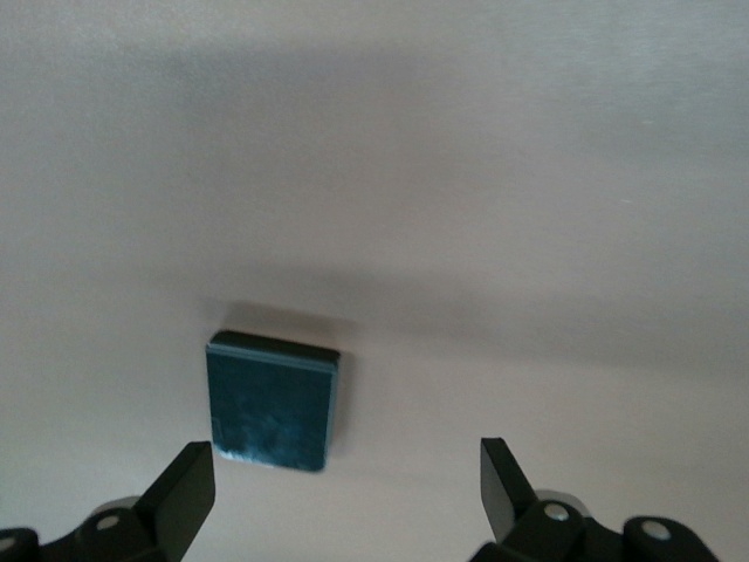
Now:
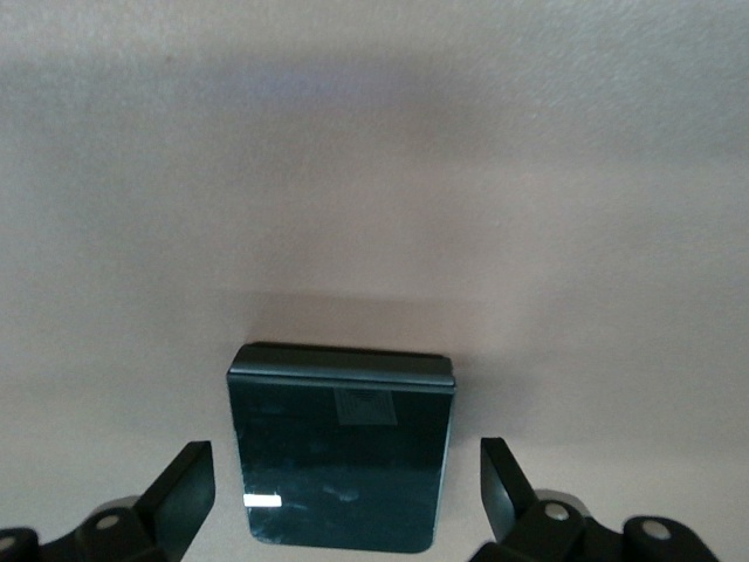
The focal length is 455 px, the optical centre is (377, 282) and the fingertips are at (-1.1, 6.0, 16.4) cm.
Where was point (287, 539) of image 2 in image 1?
[240, 456]
